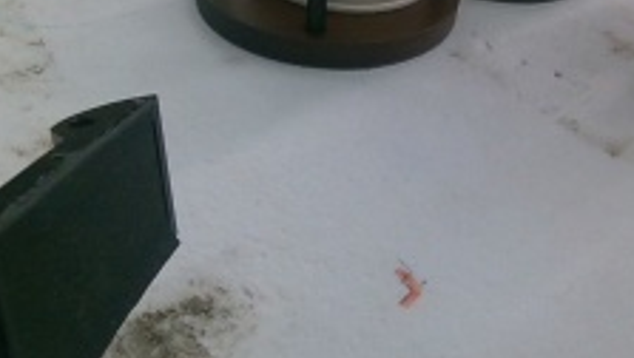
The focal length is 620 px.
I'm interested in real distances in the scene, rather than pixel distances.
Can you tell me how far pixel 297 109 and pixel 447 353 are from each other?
0.306 ft

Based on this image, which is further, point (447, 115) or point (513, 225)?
point (447, 115)

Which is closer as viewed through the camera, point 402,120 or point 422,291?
point 422,291

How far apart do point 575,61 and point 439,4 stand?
60mm

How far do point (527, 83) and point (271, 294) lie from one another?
0.128m

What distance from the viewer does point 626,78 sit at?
22.8 centimetres

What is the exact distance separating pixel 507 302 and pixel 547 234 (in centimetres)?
2.8

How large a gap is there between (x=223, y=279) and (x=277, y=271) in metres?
0.013

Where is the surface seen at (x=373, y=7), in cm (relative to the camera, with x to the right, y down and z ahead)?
(2.1, -6.4, 22.5)

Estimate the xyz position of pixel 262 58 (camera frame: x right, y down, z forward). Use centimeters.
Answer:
(-1.8, -4.3, 22.1)

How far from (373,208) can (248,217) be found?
0.110 ft

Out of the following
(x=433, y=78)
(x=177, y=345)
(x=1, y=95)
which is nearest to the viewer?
(x=177, y=345)

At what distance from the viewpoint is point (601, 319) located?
0.486ft

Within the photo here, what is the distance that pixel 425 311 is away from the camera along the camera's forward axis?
5.84 inches

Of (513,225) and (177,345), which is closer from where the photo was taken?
(177,345)

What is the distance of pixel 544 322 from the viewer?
14.7 cm

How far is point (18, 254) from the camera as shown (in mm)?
65

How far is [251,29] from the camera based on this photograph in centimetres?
21.8

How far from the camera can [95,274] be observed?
3.14 inches

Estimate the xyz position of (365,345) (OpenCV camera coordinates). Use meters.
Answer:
(0.011, 0.037, 0.142)

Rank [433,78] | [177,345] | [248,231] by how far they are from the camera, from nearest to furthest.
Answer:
[177,345] → [248,231] → [433,78]

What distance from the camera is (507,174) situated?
184 millimetres

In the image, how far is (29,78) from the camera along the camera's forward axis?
20.4cm
